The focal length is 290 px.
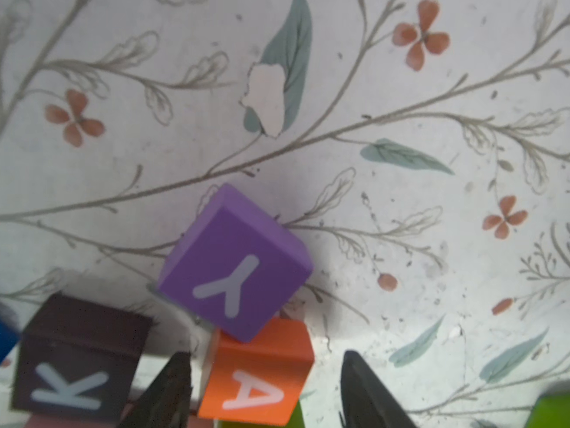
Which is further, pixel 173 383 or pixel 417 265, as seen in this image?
pixel 417 265

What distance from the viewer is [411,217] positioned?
97 millimetres

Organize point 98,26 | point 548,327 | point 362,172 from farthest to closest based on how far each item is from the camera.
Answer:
point 548,327 → point 362,172 → point 98,26

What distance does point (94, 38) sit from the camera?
0.065m

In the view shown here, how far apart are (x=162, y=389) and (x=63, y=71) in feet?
0.250

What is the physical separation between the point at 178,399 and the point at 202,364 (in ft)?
0.088

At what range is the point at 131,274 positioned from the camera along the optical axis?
0.090 m

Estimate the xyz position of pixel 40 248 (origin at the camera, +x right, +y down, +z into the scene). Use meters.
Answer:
(-0.071, 0.009, 0.082)

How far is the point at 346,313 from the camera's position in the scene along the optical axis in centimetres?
10.9

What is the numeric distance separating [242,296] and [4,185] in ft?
0.228

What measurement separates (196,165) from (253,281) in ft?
0.111

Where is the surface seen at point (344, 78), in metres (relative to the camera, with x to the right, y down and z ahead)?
(0.016, -0.034, 0.077)

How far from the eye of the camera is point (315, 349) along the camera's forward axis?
0.113 m

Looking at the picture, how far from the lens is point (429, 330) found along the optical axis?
11.8 centimetres

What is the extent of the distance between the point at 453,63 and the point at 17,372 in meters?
0.144

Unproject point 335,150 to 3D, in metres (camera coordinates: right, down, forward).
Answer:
(0.014, -0.017, 0.085)

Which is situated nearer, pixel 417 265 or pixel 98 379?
pixel 98 379

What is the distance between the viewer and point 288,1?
6.9 cm

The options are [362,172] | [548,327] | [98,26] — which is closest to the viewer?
[98,26]

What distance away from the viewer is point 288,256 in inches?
3.00

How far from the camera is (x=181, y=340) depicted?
102mm

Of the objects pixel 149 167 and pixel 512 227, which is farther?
pixel 512 227

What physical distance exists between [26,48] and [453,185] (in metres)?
0.121
